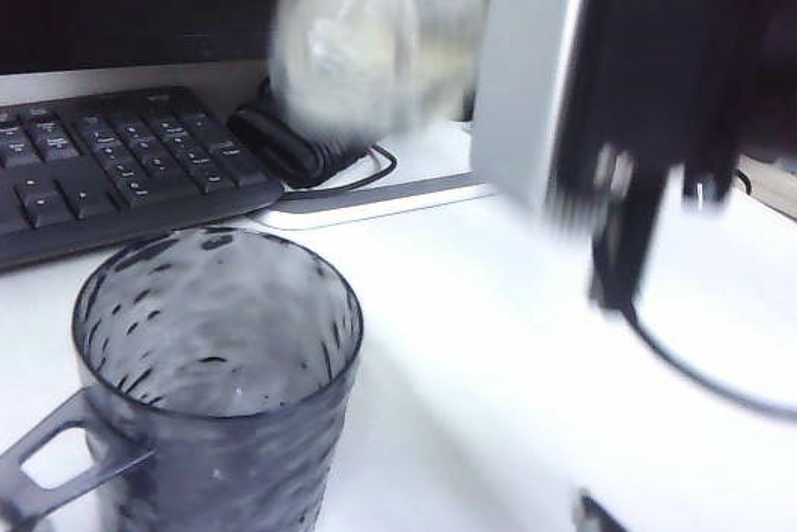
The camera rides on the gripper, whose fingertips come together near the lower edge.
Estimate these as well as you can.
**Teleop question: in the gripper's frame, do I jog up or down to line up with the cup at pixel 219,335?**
down

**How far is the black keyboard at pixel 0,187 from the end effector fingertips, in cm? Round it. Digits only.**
29

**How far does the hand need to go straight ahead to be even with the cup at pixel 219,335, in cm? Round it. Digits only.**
13

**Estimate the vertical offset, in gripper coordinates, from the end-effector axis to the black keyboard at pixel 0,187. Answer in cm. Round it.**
down: 5

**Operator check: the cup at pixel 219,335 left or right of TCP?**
left

